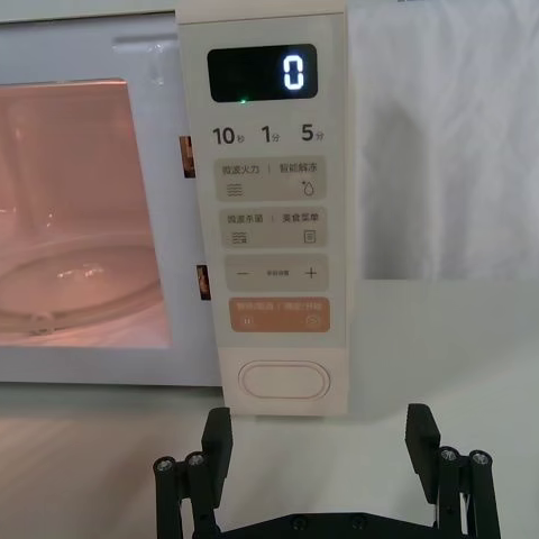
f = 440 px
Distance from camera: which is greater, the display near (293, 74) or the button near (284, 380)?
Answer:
button
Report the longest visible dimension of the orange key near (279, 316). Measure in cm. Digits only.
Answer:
5.8
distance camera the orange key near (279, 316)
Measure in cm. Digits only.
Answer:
26.0
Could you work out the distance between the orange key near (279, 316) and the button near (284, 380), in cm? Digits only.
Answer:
4.6
